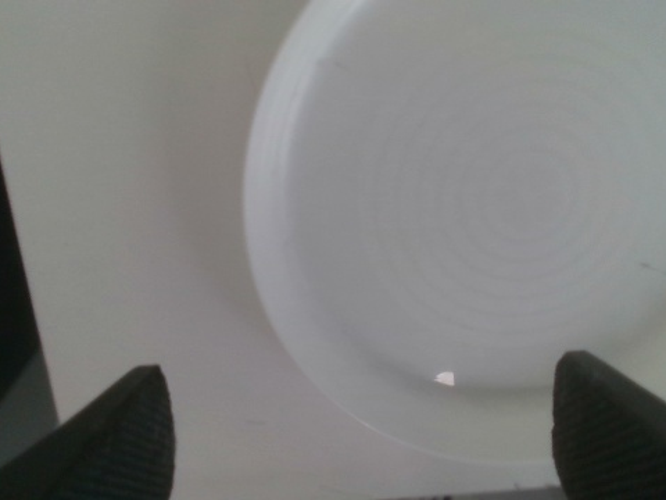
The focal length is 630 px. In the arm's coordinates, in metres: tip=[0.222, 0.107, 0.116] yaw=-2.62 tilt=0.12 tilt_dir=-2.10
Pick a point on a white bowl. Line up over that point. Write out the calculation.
White bowl: at (511, 221)
Going straight down, the gripper lands at: (327, 254)
Error right in the picture: about 0.063 m
Error up in the picture: about 0.009 m
Picture right, in the arm's axes = (cos(yaw), sin(yaw)) = (cos(-2.62), sin(-2.62)) = (-0.867, -0.498)
Picture up, in the arm's axes = (-sin(yaw), cos(yaw)) = (0.498, -0.867)
Move = error right * picture right + error up * picture up = 0.063 * (-0.867, -0.498) + 0.009 * (0.498, -0.867) = (-0.050, -0.039) m
New position = tip + move = (0.222, 0.107) + (-0.050, -0.039) = (0.172, 0.068) m
Distance to move = sqrt((-0.050)^2 + (-0.039)^2) = 0.063 m
Lined up to begin with (within 0.02 m)? 0.063 >= 0.02, so no
